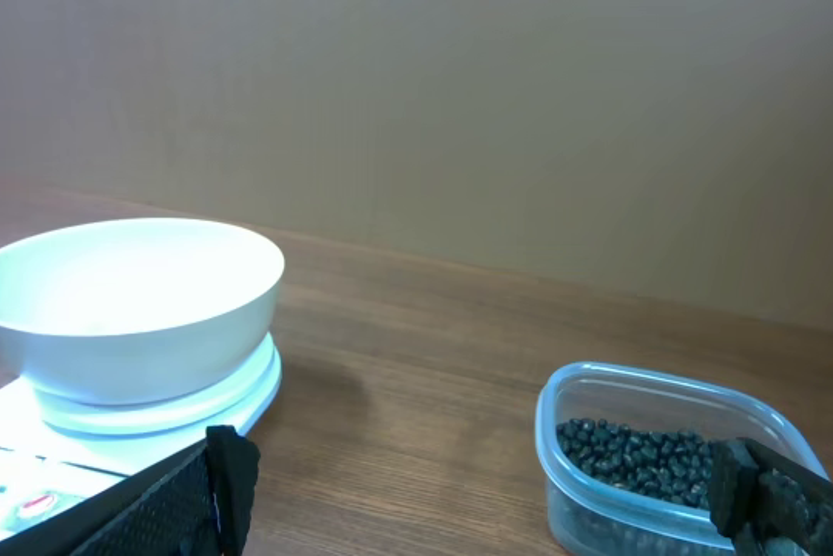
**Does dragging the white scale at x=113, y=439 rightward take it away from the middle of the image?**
No.

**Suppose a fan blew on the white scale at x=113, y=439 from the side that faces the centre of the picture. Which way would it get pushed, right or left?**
Left.

